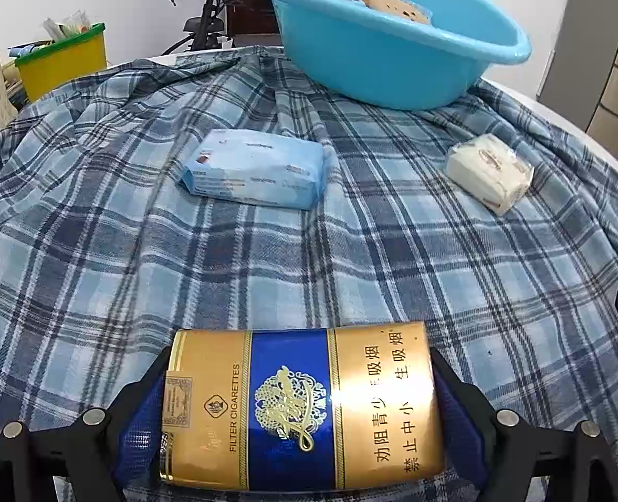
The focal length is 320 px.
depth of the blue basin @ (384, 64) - 23.6 cm
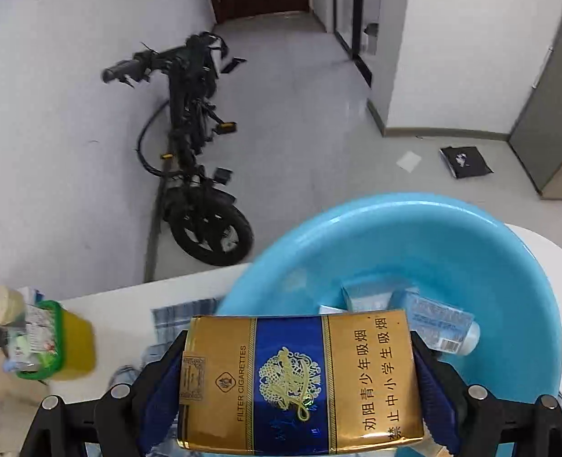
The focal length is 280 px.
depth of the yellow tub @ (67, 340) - 26.2 cm
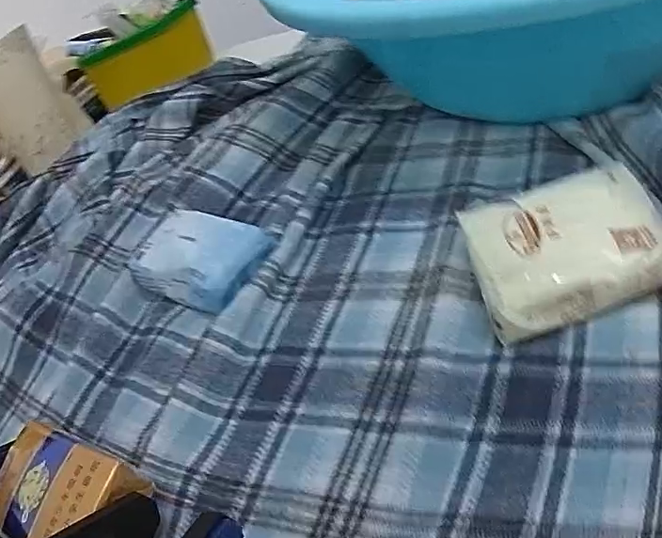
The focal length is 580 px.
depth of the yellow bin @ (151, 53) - 56.3 cm
